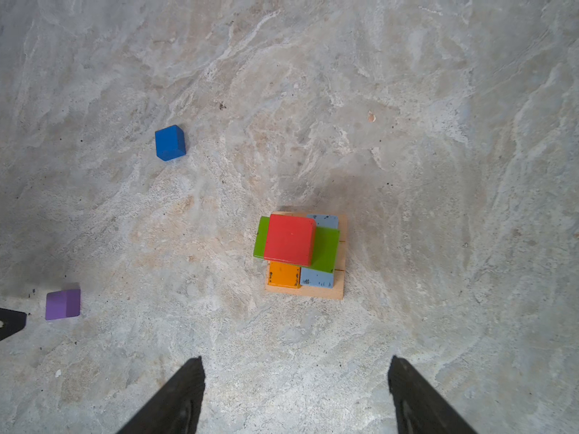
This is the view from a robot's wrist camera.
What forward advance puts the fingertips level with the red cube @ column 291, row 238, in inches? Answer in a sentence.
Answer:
To be level with the red cube @ column 291, row 238, the gripper must still advance 3.2 in.
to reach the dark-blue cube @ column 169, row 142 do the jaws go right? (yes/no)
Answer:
No.
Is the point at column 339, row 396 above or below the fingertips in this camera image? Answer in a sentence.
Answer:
The point at column 339, row 396 appears below the fingertips in the camera image.
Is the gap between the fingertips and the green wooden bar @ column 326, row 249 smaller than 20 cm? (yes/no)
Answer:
Yes.
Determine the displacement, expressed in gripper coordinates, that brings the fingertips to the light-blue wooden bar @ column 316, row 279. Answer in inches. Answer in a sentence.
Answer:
Measured from the fingertips in the gripper's frame, the light-blue wooden bar @ column 316, row 279 lies 0.8 in right, 1.6 in down and 4.3 in forward.
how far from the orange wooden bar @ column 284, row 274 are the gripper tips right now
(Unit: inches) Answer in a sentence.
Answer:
The distance from the fingertips to the orange wooden bar @ column 284, row 274 is 4.9 in.
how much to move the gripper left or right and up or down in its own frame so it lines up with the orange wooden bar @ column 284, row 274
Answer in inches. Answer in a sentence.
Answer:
The alignment correction needed for the orange wooden bar @ column 284, row 274 in the gripper's frame is 0.3 in left and 1.7 in down.
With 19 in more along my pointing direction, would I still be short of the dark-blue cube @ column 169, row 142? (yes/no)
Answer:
No.
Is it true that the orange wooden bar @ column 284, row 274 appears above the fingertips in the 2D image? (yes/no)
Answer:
Yes.
